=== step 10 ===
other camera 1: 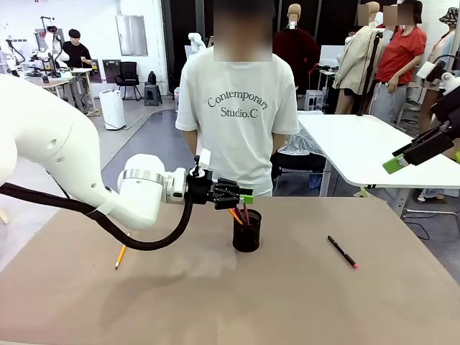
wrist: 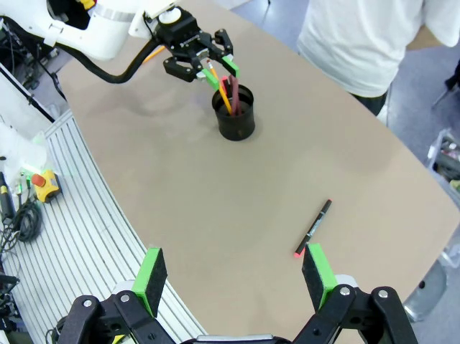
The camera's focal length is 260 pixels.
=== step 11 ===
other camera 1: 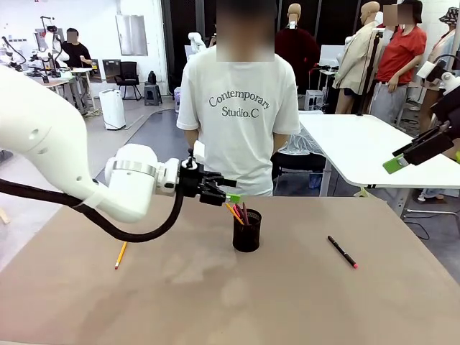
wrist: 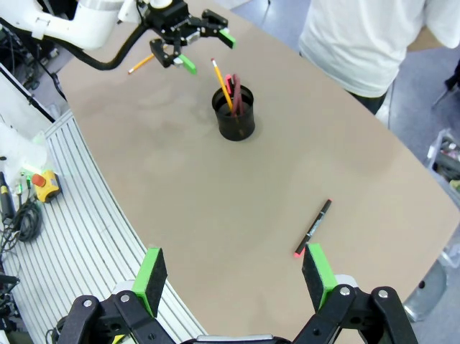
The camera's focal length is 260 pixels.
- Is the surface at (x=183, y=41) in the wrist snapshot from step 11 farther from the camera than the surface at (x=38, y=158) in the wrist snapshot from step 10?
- No.
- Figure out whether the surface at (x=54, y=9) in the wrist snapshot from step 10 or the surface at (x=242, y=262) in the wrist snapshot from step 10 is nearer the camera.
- The surface at (x=242, y=262) in the wrist snapshot from step 10.
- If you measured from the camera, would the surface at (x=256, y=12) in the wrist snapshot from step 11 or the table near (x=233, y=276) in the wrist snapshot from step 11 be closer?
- The table near (x=233, y=276) in the wrist snapshot from step 11.
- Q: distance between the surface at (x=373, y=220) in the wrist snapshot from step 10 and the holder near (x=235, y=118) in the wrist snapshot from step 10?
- About 35.1 centimetres.
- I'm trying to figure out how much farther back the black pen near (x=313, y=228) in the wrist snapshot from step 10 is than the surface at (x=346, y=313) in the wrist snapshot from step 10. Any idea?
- About 40.2 centimetres.
